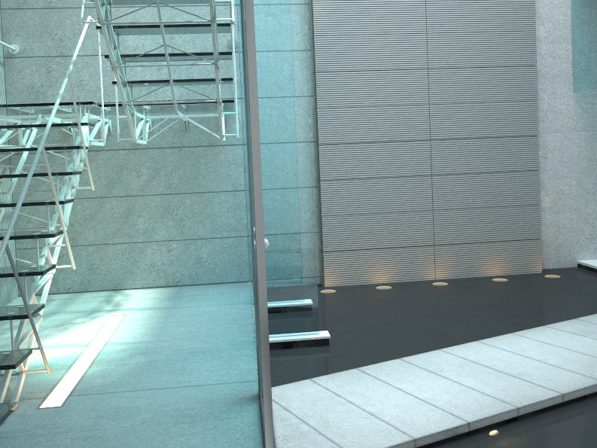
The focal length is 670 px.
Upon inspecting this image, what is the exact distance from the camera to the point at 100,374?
11.6 ft

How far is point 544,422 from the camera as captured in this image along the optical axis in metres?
2.81

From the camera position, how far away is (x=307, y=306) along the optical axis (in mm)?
4095

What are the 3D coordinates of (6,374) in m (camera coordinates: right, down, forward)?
(-1.30, 0.67, 3.04)

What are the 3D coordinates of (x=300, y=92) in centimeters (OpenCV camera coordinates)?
(1, -79, 397)

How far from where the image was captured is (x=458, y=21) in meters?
5.73

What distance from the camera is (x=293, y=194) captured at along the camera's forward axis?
402 cm

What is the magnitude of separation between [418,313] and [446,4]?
275 centimetres

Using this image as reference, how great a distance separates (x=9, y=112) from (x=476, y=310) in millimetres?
3725

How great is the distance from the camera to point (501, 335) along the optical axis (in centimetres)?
411

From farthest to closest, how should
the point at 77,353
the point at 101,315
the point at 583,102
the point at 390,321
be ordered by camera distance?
the point at 583,102
the point at 101,315
the point at 390,321
the point at 77,353

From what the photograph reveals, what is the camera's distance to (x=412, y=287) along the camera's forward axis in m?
5.68

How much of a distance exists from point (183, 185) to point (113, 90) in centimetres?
100

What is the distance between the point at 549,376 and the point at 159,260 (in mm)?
3619

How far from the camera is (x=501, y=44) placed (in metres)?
5.79

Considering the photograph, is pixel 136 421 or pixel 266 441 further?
pixel 136 421

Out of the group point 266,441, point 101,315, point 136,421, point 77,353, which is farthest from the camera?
point 101,315

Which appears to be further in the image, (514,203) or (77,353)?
(514,203)

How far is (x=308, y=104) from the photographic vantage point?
3.98 m

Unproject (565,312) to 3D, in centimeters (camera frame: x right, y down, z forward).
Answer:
(183, 61, 458)

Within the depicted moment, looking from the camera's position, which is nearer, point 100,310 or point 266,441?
point 266,441

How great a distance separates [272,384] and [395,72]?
3.27 metres

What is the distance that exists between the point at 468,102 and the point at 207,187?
2415 mm
